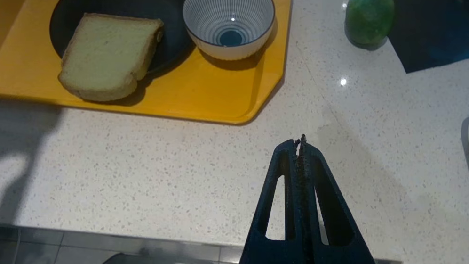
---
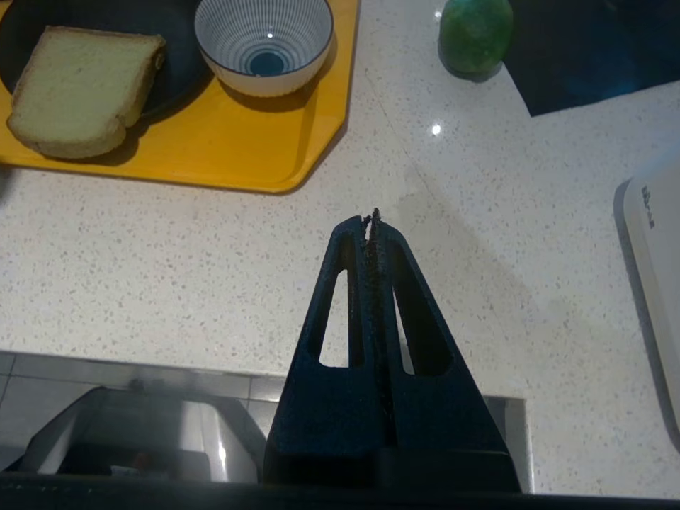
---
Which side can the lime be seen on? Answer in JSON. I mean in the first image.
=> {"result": "right"}
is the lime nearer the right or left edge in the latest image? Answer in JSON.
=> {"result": "right"}
